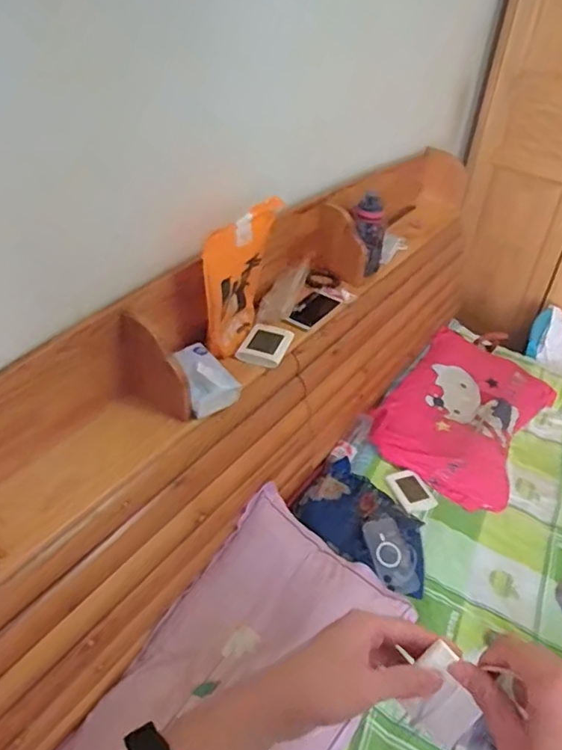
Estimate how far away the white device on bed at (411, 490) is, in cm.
145.5
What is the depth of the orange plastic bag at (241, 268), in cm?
112.9
